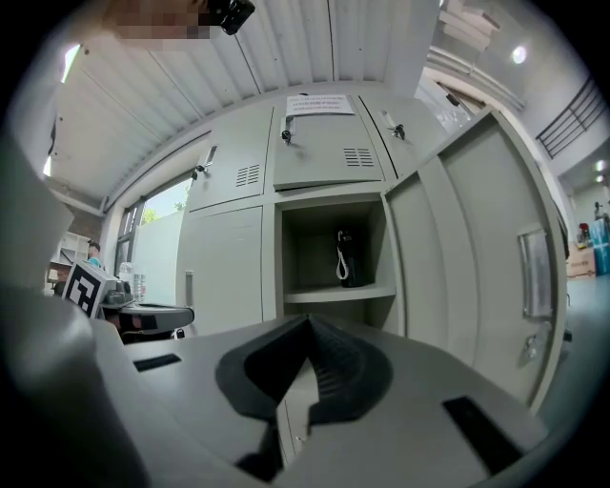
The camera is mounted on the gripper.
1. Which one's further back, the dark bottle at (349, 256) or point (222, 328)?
dark bottle at (349, 256)
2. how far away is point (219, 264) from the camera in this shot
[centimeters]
31
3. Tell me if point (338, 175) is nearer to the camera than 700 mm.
yep
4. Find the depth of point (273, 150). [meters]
0.36
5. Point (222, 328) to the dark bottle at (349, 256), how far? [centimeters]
37
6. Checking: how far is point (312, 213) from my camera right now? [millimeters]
405
